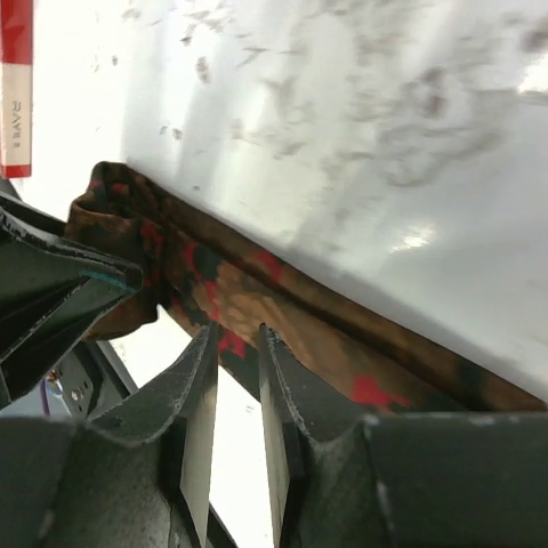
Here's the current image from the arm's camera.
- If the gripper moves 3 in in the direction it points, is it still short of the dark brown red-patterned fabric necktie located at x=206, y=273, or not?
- no
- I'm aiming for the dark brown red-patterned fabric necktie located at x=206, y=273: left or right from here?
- left
